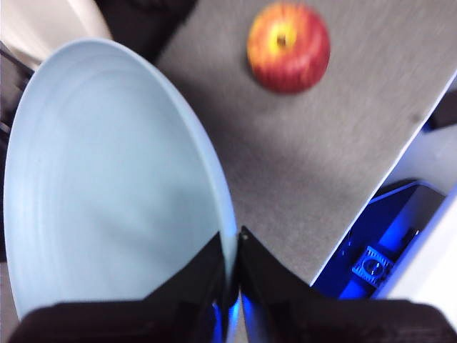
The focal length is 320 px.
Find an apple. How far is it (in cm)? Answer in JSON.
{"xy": [288, 39], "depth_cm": 27.3}
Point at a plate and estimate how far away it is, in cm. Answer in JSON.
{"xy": [116, 189], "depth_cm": 20.2}
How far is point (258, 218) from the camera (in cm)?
30.6
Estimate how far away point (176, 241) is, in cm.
17.8
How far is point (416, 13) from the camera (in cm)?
30.9
